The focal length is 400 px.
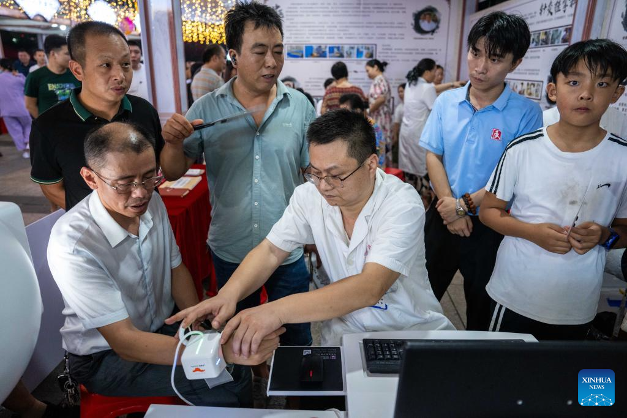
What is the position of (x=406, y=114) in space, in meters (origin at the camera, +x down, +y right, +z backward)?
(-1.18, 1.16, -4.99)

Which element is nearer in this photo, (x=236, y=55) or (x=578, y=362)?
(x=578, y=362)

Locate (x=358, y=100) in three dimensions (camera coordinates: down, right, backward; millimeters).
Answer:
(-968, 402, -3570)

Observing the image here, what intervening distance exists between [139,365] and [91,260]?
1.21 ft

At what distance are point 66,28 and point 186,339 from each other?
639cm

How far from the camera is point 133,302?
134 cm

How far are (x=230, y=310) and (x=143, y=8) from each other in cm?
395

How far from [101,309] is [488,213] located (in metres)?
1.36

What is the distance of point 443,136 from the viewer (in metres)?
1.87

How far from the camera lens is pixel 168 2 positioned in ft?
13.3

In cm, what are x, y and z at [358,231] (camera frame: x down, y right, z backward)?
(7, 15, -131)

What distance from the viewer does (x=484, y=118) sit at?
5.73ft

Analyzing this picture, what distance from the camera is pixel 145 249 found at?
138cm

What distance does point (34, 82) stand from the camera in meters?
3.88

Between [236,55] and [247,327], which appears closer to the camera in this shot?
[247,327]

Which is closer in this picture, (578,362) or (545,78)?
(578,362)

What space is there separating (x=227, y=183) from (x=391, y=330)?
90 centimetres

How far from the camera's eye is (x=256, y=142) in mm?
1672

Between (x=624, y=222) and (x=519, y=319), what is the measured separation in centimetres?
48

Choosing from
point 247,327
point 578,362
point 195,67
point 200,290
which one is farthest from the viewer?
point 195,67

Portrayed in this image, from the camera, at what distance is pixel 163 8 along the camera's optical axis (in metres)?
4.07

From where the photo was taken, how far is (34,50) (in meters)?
7.54

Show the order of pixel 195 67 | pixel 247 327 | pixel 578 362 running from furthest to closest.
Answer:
pixel 195 67, pixel 247 327, pixel 578 362
